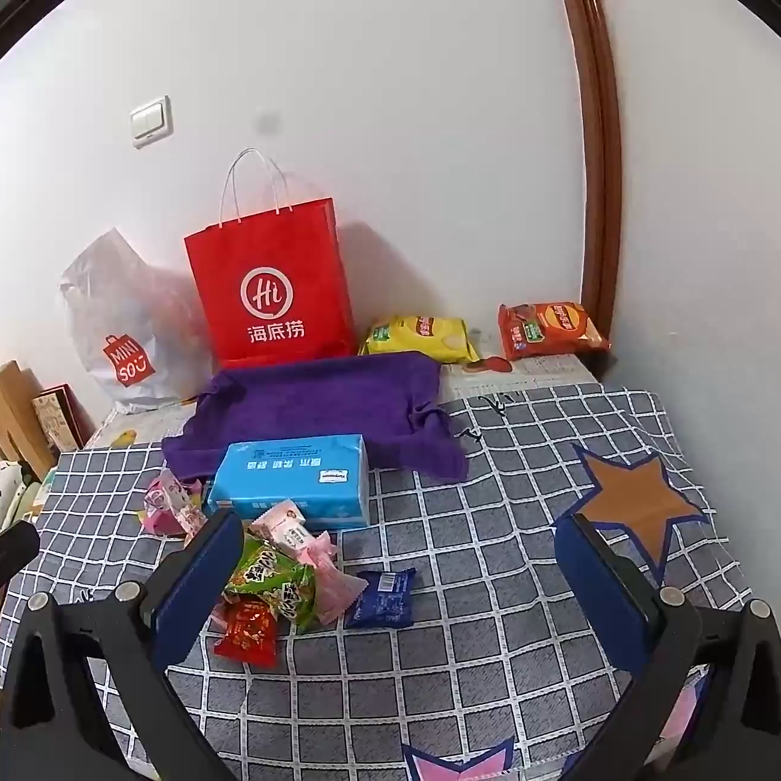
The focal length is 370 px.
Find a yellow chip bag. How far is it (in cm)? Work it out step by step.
Location: (439, 337)
Endpoints: (368, 335), (469, 341)
Apparent span = sqrt((469 - 368)^2 + (341 - 335)^2) = 101 px
True span ≈ 16.3 cm
Distance from the camera = focal length * true span / apparent span = 370 * 16.3 / 101 = 59.7 cm
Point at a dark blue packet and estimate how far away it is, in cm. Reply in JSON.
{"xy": [382, 603], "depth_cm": 26.6}
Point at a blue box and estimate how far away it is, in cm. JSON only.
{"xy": [322, 473], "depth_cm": 33.6}
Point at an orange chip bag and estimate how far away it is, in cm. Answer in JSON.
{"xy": [533, 329], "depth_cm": 59.0}
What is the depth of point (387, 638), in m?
0.25
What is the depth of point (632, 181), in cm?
44.8
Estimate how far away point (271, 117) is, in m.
0.44
